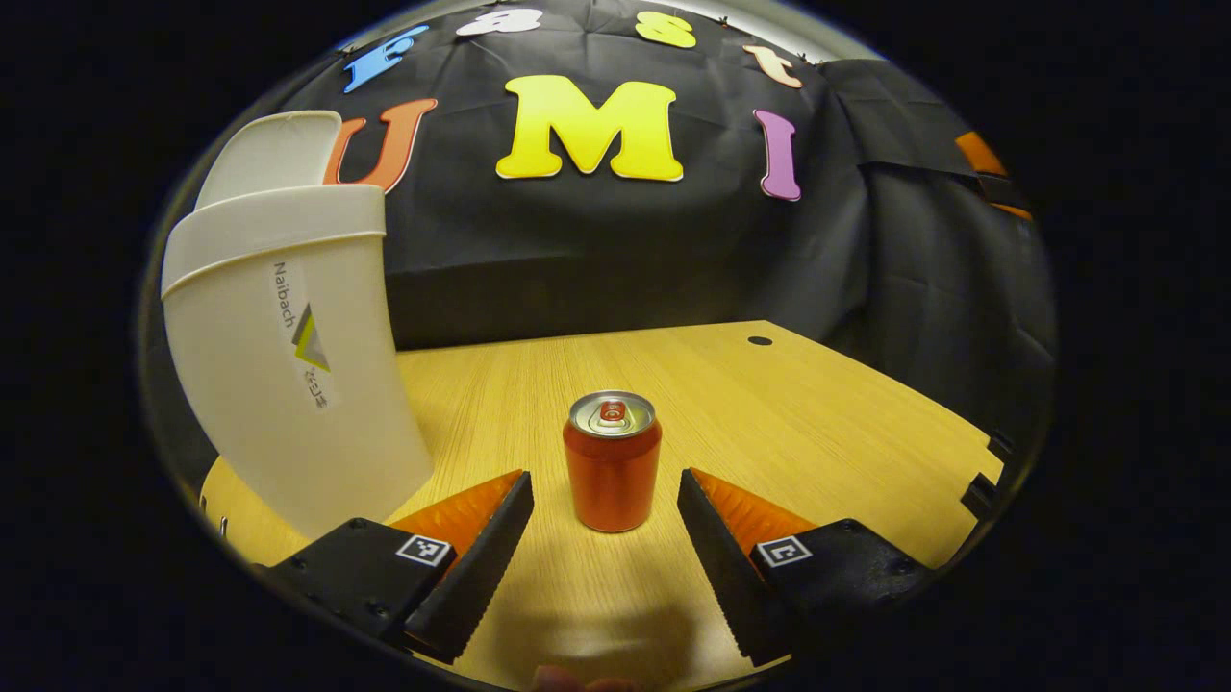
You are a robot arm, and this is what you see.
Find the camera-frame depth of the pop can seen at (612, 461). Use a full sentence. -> The pop can seen at (612, 461) lies at roughly 0.16 meters from the camera.
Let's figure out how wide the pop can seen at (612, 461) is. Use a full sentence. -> The breadth of the pop can seen at (612, 461) is about 0.05 meters.
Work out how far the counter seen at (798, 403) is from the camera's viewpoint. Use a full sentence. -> The camera sees the counter seen at (798, 403) at a depth of 0.35 meters.
